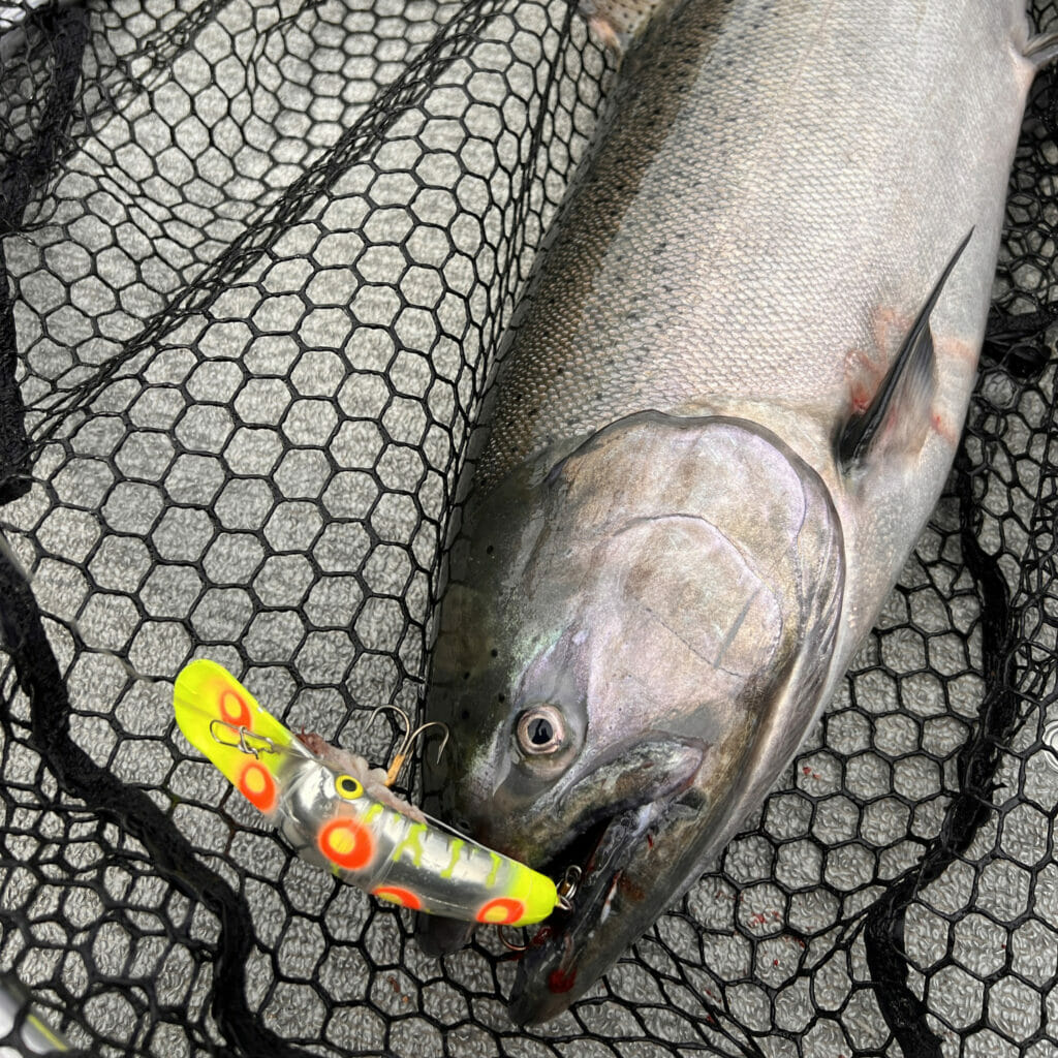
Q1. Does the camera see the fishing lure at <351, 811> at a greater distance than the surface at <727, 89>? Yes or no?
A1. no

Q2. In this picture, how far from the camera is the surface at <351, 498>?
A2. around 63.6 cm

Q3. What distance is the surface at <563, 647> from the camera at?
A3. around 46.2 cm

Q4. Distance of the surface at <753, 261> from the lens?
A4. around 52.3 cm

